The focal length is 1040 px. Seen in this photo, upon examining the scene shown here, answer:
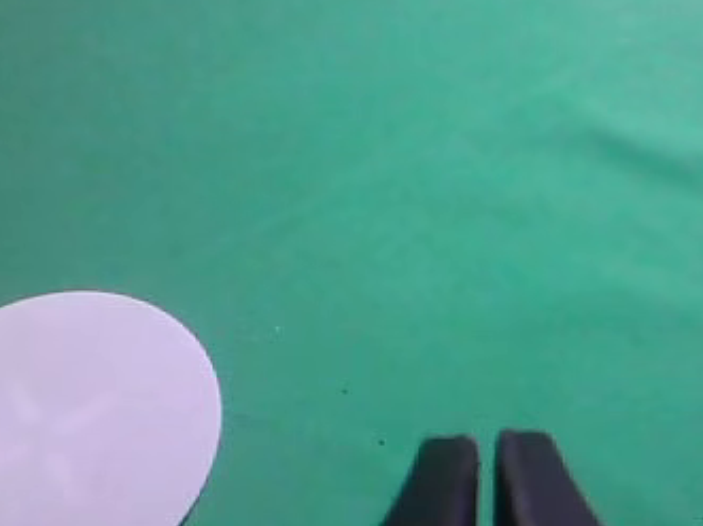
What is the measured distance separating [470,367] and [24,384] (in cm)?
15.9

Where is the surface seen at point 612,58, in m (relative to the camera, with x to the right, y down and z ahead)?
(0.106, -0.084, 0.417)

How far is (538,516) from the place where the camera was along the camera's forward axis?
0.095 m

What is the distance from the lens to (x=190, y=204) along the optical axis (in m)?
0.431

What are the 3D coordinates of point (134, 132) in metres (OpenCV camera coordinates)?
(-0.092, -0.056, 0.463)

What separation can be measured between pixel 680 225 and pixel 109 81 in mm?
265

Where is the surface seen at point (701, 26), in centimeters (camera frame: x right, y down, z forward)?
(14.3, -9.7, 41.3)

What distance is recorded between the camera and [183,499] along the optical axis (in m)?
0.354

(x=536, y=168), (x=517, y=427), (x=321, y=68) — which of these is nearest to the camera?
(x=517, y=427)

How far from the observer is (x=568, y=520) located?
0.095 m

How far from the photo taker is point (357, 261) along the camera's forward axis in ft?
1.291

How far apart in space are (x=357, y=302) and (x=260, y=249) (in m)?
0.049

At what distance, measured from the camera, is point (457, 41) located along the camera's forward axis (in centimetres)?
44.5

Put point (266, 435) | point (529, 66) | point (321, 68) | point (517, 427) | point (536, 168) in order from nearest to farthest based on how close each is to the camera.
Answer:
1. point (517, 427)
2. point (266, 435)
3. point (536, 168)
4. point (529, 66)
5. point (321, 68)

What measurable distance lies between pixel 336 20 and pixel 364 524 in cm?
23.6

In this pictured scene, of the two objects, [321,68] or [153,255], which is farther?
[321,68]

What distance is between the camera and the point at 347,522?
0.337m

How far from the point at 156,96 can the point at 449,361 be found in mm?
196

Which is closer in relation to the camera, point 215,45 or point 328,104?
point 328,104

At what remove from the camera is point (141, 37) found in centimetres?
49.7

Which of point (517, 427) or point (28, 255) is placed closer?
point (517, 427)

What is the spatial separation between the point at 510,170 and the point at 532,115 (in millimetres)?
29

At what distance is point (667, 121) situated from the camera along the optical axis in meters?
0.391
